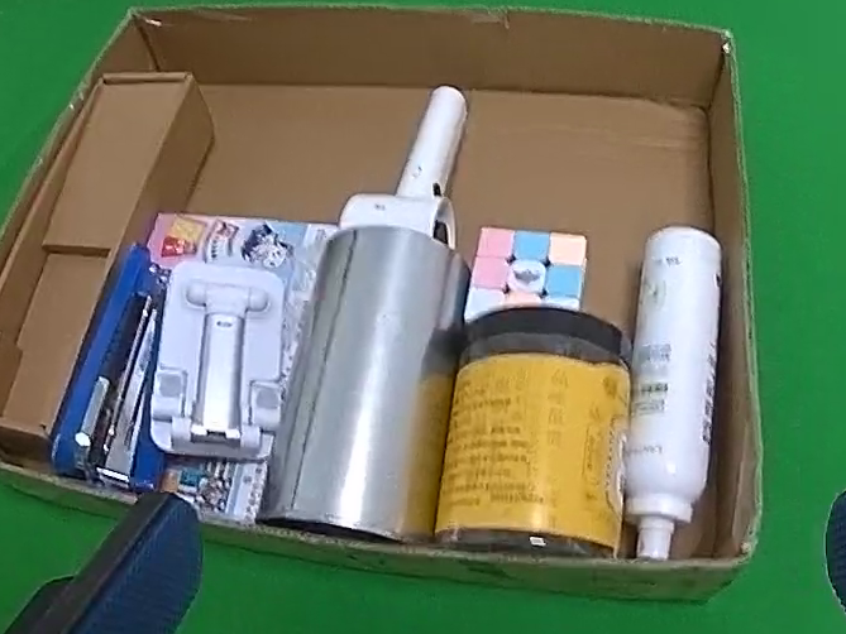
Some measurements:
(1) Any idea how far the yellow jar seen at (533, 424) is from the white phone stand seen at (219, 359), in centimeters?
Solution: 18 cm
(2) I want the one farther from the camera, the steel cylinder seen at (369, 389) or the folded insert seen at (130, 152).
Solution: the folded insert
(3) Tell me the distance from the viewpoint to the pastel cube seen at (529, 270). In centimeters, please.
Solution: 42 cm
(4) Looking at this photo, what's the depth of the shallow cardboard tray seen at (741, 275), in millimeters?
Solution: 402 mm
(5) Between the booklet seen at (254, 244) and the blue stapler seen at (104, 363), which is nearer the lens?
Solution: the blue stapler
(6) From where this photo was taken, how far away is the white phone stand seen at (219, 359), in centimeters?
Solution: 40 cm
